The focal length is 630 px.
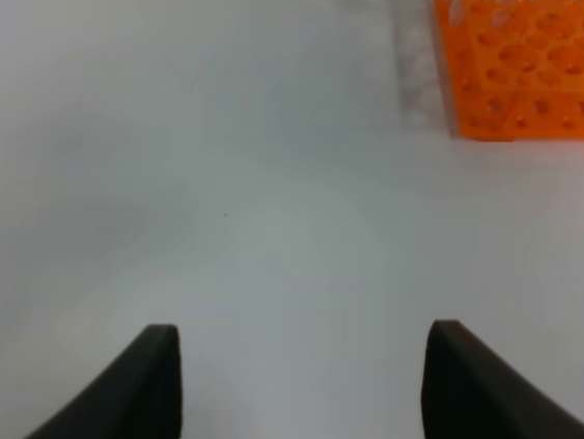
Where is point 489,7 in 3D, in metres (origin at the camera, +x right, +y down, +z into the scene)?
(0.155, -0.167, 0.501)

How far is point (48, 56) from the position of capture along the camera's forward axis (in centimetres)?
50.4

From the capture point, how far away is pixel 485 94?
1.488 ft

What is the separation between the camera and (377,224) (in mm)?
448

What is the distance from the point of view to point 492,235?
45.3cm

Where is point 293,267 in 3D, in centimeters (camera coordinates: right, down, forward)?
(0.1, 3.2, 42.3)

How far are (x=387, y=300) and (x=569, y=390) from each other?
1.062 ft

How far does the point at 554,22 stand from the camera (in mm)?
496

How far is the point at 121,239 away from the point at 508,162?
0.967 ft

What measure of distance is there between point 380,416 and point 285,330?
0.076 m

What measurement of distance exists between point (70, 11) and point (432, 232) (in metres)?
0.352

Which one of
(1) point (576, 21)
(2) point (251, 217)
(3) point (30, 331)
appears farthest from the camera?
(1) point (576, 21)

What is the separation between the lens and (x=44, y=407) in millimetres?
94

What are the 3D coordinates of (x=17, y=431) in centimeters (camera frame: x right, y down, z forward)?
(-3.7, 2.8, 8.5)

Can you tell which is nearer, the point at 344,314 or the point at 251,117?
the point at 344,314

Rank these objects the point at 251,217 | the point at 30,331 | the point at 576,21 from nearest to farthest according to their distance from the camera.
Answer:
the point at 30,331
the point at 251,217
the point at 576,21

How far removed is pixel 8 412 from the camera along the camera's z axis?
8.9cm

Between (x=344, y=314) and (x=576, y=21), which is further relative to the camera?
(x=576, y=21)

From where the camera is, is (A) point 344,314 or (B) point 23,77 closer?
(A) point 344,314

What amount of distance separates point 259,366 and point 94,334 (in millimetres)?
280

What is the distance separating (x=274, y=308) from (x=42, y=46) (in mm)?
293

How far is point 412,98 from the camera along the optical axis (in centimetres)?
51.6

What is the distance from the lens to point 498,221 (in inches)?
18.10
